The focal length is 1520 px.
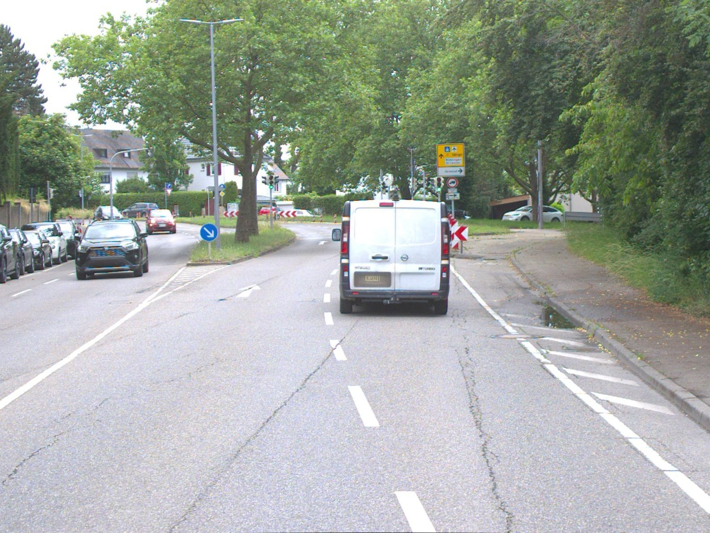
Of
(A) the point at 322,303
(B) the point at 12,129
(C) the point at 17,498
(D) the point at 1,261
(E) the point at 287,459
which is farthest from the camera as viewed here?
(B) the point at 12,129

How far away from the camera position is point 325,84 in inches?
2381

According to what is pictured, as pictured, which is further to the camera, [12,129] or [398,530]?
[12,129]

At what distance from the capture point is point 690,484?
9.43 meters

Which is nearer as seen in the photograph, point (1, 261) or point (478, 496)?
point (478, 496)

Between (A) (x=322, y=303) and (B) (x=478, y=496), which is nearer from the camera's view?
(B) (x=478, y=496)

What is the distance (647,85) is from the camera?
23.5 metres

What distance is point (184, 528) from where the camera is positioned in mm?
7874

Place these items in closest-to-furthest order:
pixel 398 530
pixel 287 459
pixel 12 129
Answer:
pixel 398 530, pixel 287 459, pixel 12 129

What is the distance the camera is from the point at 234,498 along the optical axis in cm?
871

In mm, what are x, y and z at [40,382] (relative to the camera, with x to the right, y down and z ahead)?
(-3093, 1134, 14981)

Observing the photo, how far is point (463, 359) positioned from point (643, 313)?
7.82m

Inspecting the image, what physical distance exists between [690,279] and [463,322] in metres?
5.09

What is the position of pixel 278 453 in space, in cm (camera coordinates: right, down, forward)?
(-53, 129, 1059)

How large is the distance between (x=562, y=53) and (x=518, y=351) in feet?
55.3

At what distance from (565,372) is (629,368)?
0.96 meters

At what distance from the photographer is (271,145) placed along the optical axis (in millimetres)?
64355

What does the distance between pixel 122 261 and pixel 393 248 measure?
20312 mm

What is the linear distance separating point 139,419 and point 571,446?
11.6ft

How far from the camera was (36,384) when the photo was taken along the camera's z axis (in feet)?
48.7

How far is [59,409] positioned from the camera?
12844 mm

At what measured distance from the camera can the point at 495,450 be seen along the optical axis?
35.3 ft

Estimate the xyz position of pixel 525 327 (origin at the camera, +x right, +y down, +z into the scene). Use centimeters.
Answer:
(257, 91, 2289)
